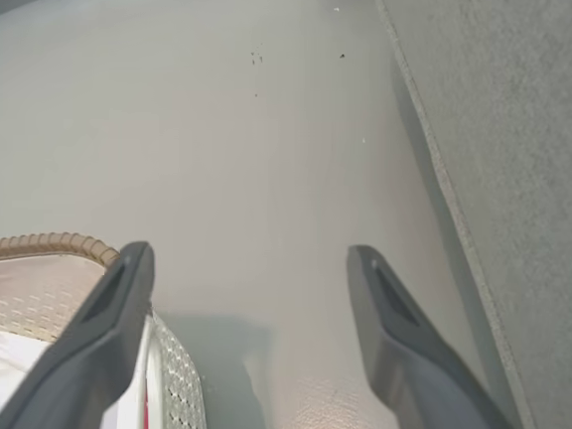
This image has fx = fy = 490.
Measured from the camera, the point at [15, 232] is 18.3 inches away.
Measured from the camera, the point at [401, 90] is 17.7 inches away.
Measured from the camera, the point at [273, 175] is 17.1 inches away.
